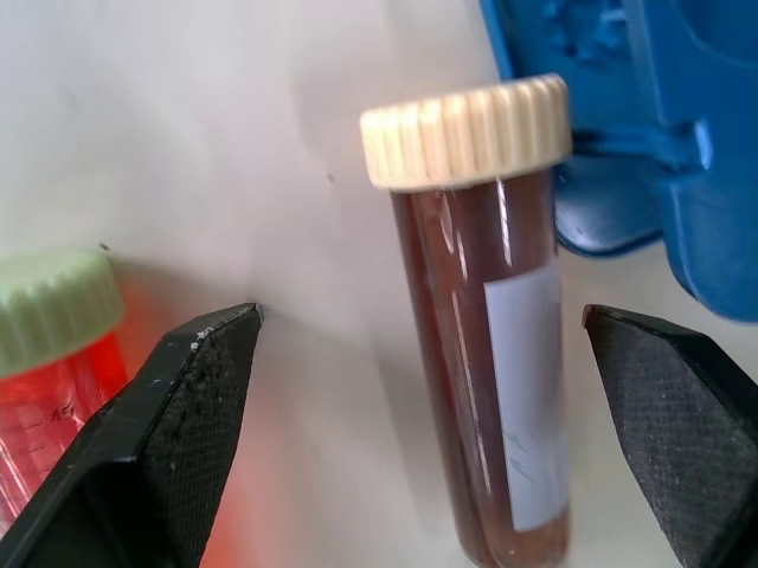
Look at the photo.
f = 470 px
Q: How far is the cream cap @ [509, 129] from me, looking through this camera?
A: Approximately 2.8 inches.
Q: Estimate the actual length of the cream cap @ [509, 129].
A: Approximately 1.3 inches.
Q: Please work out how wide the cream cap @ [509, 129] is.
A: Approximately 0.5 inches.
